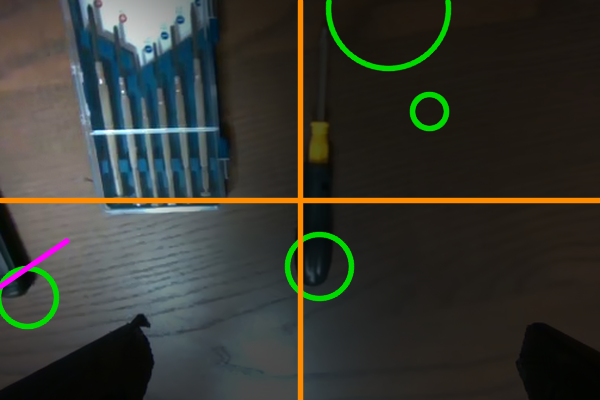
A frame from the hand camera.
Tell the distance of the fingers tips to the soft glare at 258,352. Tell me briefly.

Roughly 0.191 meters.

